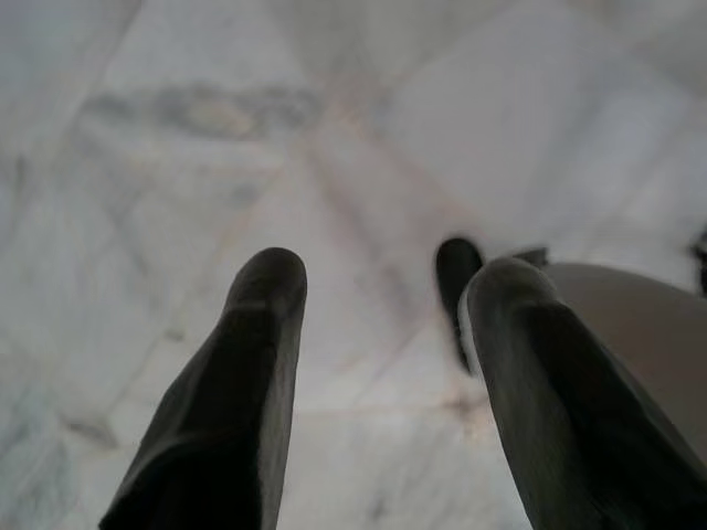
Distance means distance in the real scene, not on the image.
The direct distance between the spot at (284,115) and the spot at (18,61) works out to 55 cm.
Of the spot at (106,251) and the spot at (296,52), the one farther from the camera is the spot at (106,251).
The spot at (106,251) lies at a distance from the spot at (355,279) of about 43 cm.
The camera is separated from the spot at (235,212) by 67 cm.
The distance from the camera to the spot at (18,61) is 80 cm.
